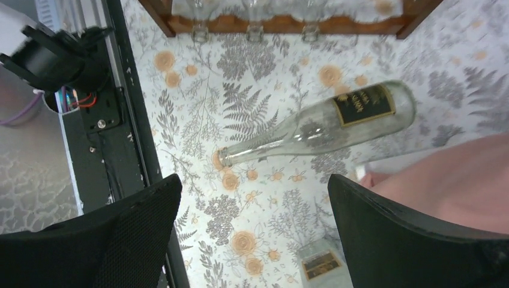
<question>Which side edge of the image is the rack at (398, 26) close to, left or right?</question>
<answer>right</answer>
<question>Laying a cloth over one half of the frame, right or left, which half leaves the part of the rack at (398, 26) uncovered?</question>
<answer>left</answer>
